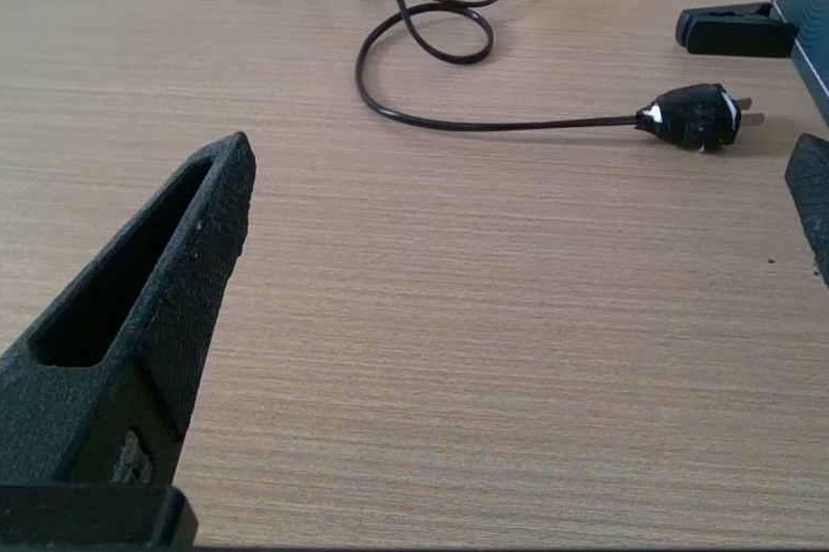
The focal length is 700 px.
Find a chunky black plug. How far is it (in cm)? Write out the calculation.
Position in the image: (693, 116)
Edges: (699, 85), (699, 150)
Size in pixels = 150 − 85 = 65 px
Real size ≈ 2.8 cm
Distance from the camera = focal length × real size ÷ size in pixels = 700 × 2.8 ÷ 65 = 30.2 cm
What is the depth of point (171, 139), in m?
0.314
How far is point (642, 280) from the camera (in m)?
0.250
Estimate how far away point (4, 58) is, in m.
0.372
